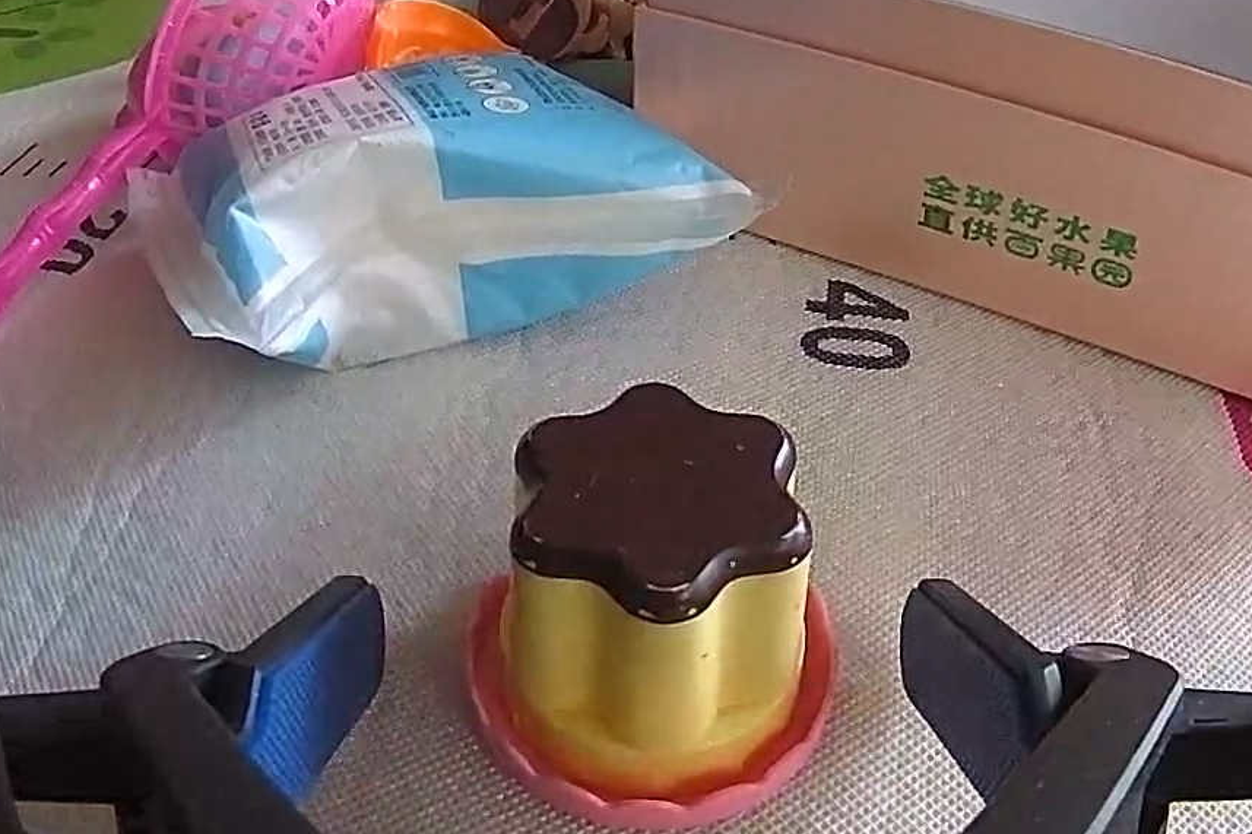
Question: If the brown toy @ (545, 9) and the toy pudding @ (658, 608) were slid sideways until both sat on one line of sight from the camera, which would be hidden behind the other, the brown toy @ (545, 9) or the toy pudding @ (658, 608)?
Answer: The brown toy.

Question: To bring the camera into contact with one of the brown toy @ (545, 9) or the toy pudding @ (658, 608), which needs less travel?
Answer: The toy pudding.

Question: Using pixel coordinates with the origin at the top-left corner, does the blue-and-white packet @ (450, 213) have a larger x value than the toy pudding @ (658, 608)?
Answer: No.

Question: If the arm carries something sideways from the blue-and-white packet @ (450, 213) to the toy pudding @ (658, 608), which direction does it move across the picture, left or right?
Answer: Right.

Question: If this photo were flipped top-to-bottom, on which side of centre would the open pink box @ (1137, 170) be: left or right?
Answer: Right.

